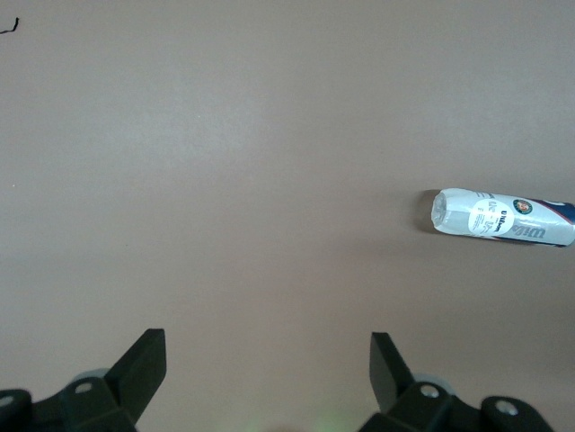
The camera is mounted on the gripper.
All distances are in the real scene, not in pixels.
Measured point to point, pixel (x=411, y=203) and pixel (x=172, y=164) are 0.429 m apart.
The straight-line distance between pixel (x=545, y=314) and pixel (x=489, y=409) is 0.698 m.
In camera coordinates, pixel (x=154, y=117) has a depth of 0.603 m.
Pixel (x=411, y=203) lies at roughly 0.613 m from the camera.
